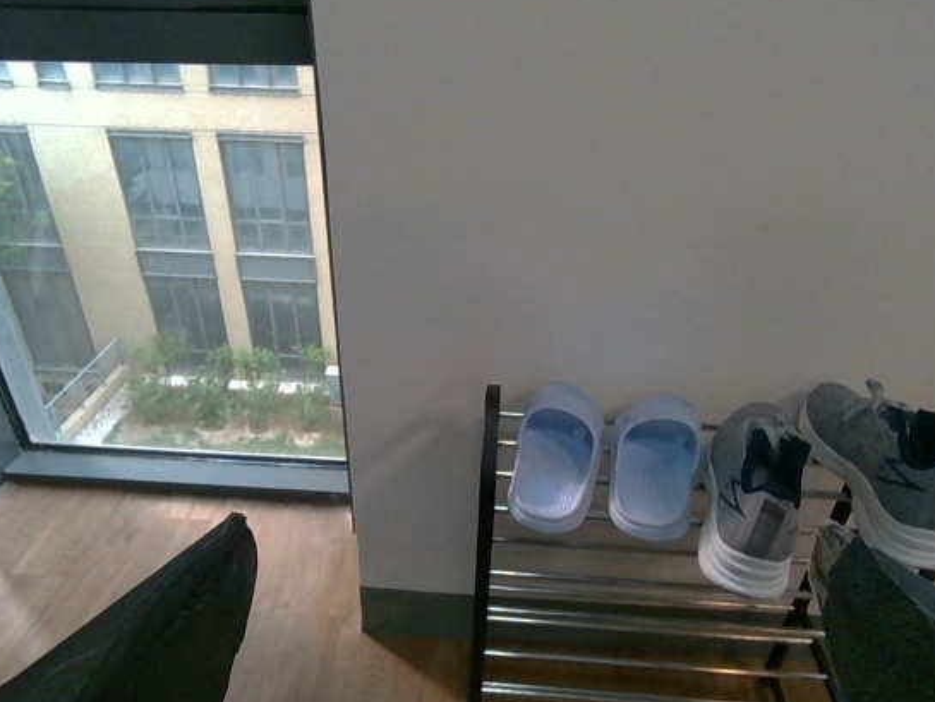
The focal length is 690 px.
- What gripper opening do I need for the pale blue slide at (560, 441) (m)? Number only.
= 0.088
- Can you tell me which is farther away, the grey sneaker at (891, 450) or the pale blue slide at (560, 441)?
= pale blue slide
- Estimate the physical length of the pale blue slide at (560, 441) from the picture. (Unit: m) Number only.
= 0.156
